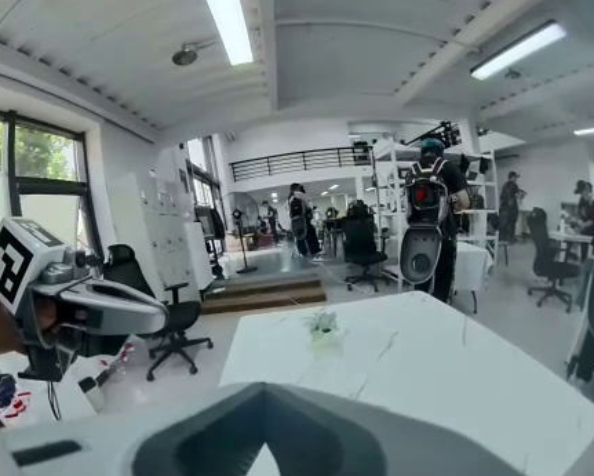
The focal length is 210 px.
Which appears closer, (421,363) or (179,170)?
(421,363)

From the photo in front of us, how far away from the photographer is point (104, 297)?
0.459 ft

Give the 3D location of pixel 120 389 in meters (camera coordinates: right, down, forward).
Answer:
(-1.418, 1.166, 1.014)

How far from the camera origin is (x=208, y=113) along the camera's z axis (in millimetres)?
2825

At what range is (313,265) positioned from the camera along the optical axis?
3.563 m

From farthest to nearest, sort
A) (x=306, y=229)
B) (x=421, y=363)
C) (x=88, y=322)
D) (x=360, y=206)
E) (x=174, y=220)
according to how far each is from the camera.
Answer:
1. (x=306, y=229)
2. (x=360, y=206)
3. (x=174, y=220)
4. (x=421, y=363)
5. (x=88, y=322)

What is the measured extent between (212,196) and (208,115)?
2.262 meters

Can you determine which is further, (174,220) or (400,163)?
(400,163)

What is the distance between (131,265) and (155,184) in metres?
1.034

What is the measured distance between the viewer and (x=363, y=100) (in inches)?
119.69

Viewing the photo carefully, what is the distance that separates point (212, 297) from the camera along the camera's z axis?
281.3 centimetres

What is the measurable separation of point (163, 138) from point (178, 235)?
1.725 metres

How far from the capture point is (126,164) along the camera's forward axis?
2.079 m

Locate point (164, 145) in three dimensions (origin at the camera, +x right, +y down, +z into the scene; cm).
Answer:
(-201.9, -155.6, 286.1)

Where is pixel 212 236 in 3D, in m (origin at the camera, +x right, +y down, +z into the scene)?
(-1.722, -0.067, 4.082)

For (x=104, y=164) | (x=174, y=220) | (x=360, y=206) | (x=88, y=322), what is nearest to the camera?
(x=88, y=322)

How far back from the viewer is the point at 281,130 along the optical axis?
14.712ft

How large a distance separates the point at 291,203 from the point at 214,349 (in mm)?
3096

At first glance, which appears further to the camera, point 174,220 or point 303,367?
point 174,220

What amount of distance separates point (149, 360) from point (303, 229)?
3450 millimetres

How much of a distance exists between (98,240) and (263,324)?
2.352 metres

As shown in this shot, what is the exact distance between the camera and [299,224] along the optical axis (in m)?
4.208

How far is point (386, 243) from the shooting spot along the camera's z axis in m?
3.345
